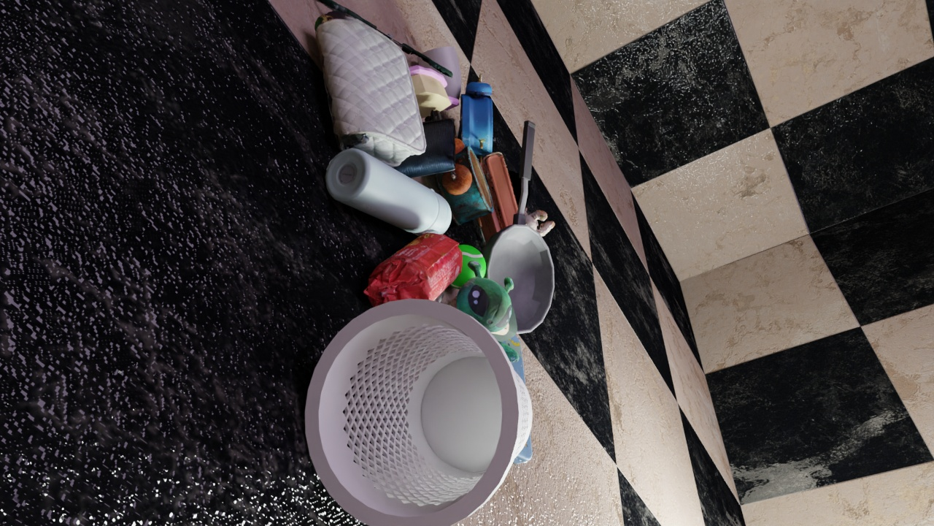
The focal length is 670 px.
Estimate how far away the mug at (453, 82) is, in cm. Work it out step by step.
Opposite edges: (430, 49), (458, 97)
True size across the view ≈ 10.3 cm
Size in the image = √((458 − 430)² + (97 − 49)²) = 56 px
Depth = focal length × true size ÷ size in the image = 670 × 10.3 ÷ 56 = 123.2 cm
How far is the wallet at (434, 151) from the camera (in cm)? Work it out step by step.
Opposite edges: (394, 167), (454, 167)
True size across the view ≈ 8.8 cm
Size in the image = 454 − 394 = 60 px
Depth = focal length × true size ÷ size in the image = 670 × 8.8 ÷ 60 = 98.3 cm
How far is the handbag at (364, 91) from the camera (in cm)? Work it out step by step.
Opposite edges: (356, 19), (386, 163)
True size across the view ≈ 19.6 cm
Size in the image = √((386 − 356)² + (163 − 19)²) = 147 px
Depth = focal length × true size ÷ size in the image = 670 × 19.6 ÷ 147 = 89.3 cm
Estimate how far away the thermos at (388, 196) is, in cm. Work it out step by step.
Opposite edges: (328, 164), (449, 226)
True size across the view ≈ 17.4 cm
Size in the image = √((449 − 328)² + (226 − 164)²) = 136 px
Depth = focal length × true size ÷ size in the image = 670 × 17.4 ÷ 136 = 85.7 cm
